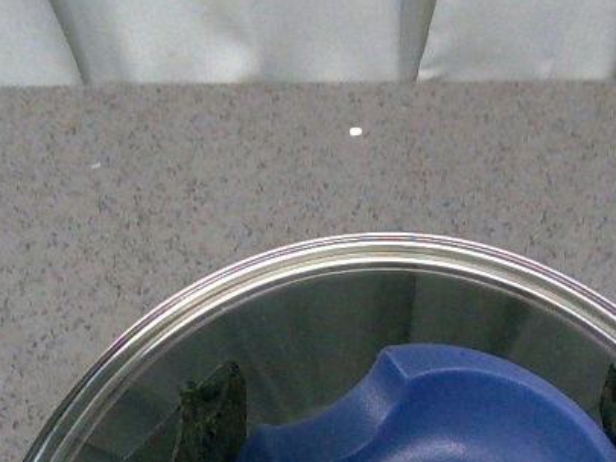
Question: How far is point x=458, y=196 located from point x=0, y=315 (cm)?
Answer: The 3D distance between point x=458, y=196 and point x=0, y=315 comes to 21.8 centimeters.

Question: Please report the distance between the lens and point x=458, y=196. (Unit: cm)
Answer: Along the camera's viewing axis, point x=458, y=196 is 30.6 centimeters out.

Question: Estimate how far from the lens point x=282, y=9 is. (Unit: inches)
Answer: Point x=282, y=9 is at a depth of 12.9 inches.

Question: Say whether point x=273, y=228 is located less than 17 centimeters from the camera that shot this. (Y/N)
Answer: N

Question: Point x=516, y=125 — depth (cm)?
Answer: From where the picture was taken, point x=516, y=125 is about 33.8 centimeters away.

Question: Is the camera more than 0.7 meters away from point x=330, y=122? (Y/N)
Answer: N

